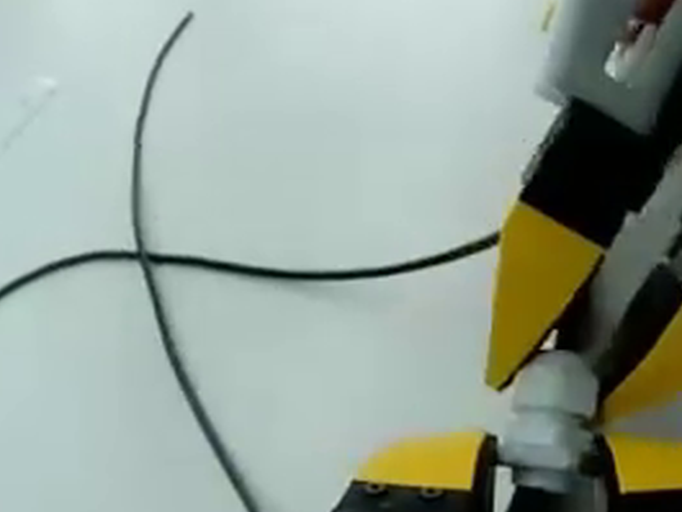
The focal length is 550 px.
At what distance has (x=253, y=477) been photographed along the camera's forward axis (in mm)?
276

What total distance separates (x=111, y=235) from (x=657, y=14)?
39.4 cm

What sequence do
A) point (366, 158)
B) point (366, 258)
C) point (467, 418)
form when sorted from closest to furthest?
point (467, 418) < point (366, 258) < point (366, 158)

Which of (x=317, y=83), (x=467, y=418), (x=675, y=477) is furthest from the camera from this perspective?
(x=317, y=83)

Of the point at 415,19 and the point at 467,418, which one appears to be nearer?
the point at 467,418

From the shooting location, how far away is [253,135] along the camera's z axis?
0.427 m

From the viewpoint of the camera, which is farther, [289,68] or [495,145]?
[289,68]

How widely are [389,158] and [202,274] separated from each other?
0.509 ft

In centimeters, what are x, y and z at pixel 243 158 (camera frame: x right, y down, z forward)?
(-7.8, -7.1, 41.3)

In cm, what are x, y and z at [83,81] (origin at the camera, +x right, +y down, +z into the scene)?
(-29.8, -17.0, 53.3)

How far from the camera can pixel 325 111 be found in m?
0.427

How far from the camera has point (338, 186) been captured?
379mm

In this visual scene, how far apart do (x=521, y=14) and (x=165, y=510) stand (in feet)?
1.668

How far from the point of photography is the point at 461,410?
0.897 feet

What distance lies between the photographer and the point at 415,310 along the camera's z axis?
0.313 metres

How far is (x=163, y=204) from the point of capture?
0.401 m

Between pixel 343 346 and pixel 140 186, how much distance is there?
0.221m

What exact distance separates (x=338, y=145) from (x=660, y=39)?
0.331m

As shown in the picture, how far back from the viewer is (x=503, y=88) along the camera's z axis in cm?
41.0

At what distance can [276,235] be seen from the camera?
1.194 feet

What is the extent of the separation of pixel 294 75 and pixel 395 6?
0.459 ft

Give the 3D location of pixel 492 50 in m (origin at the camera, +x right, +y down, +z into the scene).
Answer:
(0.128, -0.183, 0.444)

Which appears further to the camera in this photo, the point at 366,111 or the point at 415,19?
the point at 415,19
